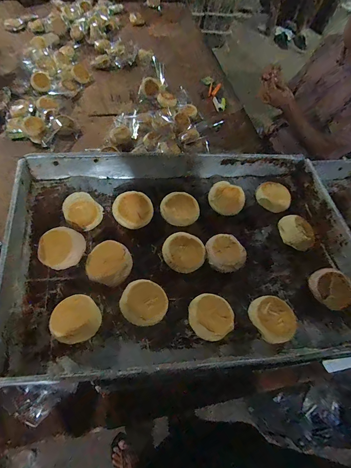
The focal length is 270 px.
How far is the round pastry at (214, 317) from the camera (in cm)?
45.0
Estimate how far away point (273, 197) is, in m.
0.59
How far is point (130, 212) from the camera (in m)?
0.53
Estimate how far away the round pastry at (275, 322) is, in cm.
46.1
